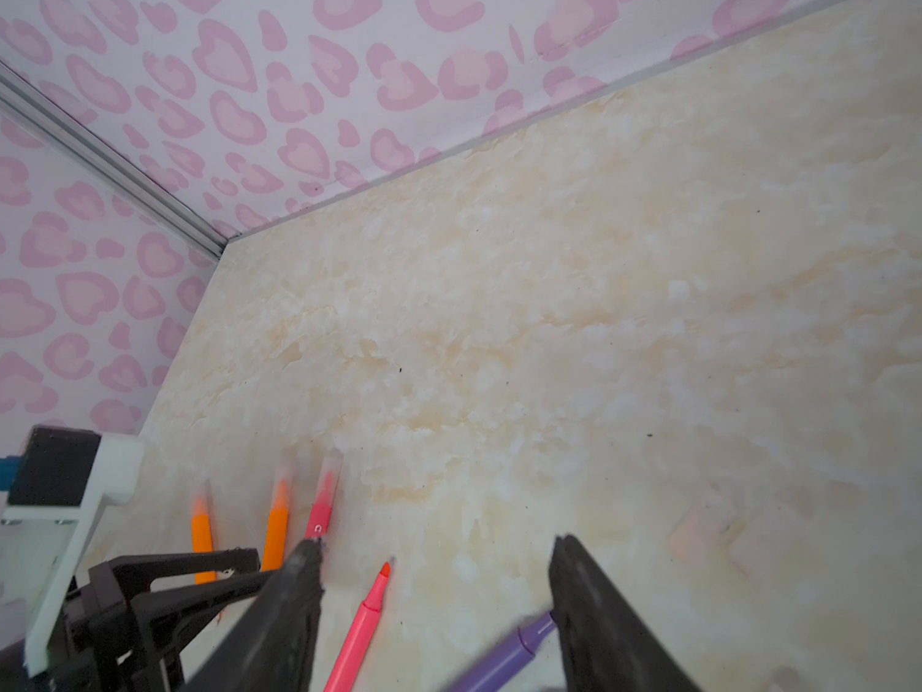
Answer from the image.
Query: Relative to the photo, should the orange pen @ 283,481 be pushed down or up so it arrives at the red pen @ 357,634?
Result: Down.
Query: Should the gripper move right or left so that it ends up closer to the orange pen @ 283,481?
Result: Left.
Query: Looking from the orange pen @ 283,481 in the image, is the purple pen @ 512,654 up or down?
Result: Down.
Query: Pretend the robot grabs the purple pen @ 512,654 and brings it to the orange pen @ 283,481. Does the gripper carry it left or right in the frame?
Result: Left.
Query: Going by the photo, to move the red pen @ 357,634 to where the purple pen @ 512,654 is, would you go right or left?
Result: Right.
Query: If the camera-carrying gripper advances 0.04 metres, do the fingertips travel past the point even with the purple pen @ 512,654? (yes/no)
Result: No.
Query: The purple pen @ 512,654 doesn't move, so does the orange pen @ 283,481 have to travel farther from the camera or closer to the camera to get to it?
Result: Closer.
